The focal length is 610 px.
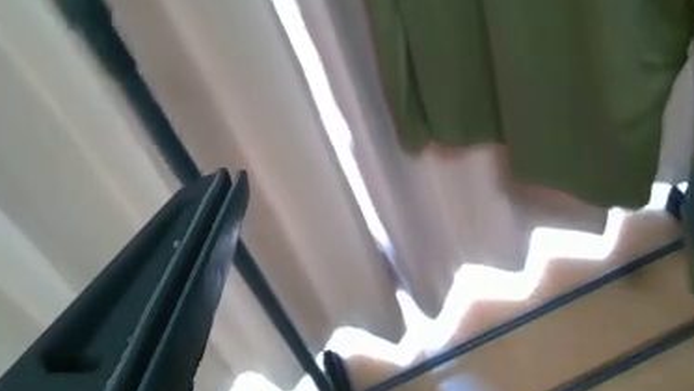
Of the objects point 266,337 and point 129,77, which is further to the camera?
point 266,337

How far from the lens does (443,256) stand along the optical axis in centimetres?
106.2

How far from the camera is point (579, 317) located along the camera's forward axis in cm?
102.9

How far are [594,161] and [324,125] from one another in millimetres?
335

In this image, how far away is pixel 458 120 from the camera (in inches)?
29.90

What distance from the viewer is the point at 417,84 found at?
2.455 ft

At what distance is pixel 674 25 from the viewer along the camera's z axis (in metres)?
0.515

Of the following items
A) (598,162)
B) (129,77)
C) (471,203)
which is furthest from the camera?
(471,203)

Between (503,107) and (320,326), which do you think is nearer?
(503,107)

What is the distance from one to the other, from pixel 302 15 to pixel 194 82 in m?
0.163

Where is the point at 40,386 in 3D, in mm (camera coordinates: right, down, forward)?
(-49, 30, 102)

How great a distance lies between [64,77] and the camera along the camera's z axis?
69.8cm

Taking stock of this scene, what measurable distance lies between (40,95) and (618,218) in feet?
3.186

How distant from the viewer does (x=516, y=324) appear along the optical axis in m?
1.050

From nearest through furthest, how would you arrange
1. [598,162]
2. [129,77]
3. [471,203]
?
1. [129,77]
2. [598,162]
3. [471,203]

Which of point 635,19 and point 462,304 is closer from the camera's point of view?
point 635,19

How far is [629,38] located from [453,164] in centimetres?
41.9

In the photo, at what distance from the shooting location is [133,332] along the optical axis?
11.2cm

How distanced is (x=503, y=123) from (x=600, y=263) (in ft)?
1.706

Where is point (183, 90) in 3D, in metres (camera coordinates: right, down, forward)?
(-0.193, -0.126, 0.759)

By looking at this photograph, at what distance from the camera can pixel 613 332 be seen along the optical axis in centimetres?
99.2

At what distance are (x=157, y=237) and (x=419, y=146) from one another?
71.2 centimetres

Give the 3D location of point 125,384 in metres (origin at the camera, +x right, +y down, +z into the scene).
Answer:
(-0.036, 0.031, 0.104)
